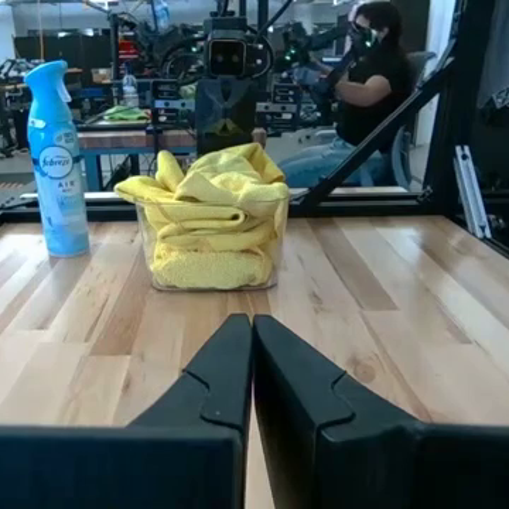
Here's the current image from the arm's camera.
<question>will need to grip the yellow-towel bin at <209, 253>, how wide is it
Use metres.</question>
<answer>0.164m</answer>
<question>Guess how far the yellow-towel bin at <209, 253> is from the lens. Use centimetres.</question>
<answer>49.5cm</answer>
